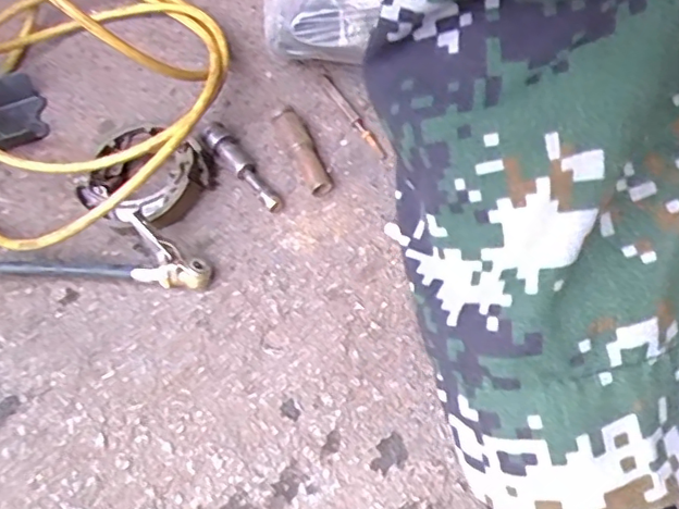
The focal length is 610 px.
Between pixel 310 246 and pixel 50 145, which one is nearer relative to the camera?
pixel 310 246

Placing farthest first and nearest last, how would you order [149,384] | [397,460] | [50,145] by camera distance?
[50,145] > [149,384] > [397,460]

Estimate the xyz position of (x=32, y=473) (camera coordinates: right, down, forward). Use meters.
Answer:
(-0.205, 0.146, 0.410)

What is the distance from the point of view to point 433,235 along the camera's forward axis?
22.2cm

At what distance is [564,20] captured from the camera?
0.19 m

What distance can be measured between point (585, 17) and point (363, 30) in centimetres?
29.7

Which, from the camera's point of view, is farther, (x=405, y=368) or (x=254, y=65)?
(x=254, y=65)

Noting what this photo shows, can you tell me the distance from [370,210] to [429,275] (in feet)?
0.80

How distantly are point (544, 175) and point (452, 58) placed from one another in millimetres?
50

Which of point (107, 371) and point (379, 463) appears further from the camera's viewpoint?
point (107, 371)

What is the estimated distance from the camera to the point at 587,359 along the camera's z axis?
193 mm

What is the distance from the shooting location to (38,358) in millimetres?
445

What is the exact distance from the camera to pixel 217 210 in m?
0.48

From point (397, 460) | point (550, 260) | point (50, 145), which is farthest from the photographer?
point (50, 145)

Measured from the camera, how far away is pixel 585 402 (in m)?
0.19

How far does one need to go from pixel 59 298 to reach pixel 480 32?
0.38 m

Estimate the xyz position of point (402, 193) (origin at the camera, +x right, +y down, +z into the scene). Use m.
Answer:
(0.025, -0.025, 0.247)

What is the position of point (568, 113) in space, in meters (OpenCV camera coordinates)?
(0.067, -0.041, 0.180)

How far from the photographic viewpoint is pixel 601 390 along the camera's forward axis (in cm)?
19.3

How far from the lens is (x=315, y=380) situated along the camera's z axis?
416mm

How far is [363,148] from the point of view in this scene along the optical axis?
489mm

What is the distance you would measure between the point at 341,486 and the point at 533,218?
0.26 metres
